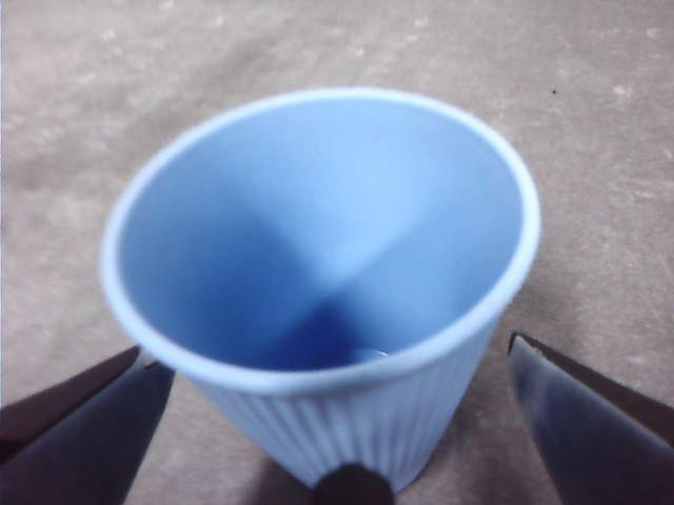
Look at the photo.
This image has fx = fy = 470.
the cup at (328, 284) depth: 16.0 centimeters
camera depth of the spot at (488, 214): 10.4 centimeters
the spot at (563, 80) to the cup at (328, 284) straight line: 23.6 centimeters
